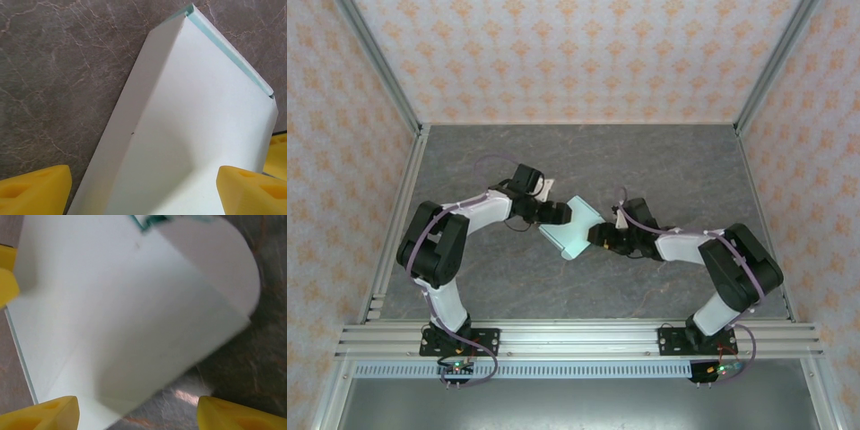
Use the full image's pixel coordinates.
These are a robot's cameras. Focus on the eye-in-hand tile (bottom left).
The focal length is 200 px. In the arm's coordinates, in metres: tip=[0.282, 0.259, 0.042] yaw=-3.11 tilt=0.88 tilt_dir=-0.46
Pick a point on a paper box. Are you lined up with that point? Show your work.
Paper box: pixel (125, 312)
Spot straight below the gripper: (170, 391)
Gap right in the image ≈ 0.000 m
Gap up in the image ≈ 0.043 m
Image right, in the arm's axes = (cos(yaw), sin(yaw)) = (cos(-3.11), sin(-3.11)) = (-1.000, -0.032)
Image up, in the arm's axes = (-sin(yaw), cos(yaw)) = (0.032, -1.000)
Move = gap right × image right + gap up × image up = 0.000 × (-1.000, -0.032) + 0.043 × (0.032, -1.000) = (0.001, -0.043) m
New position = tip + move = (0.282, 0.259) + (0.001, -0.043) = (0.283, 0.216) m
Length of the move = √(0.001² + (-0.043)²) = 0.043 m
Lined up (within 0.02 m)? 0.043 ≥ 0.02, so no
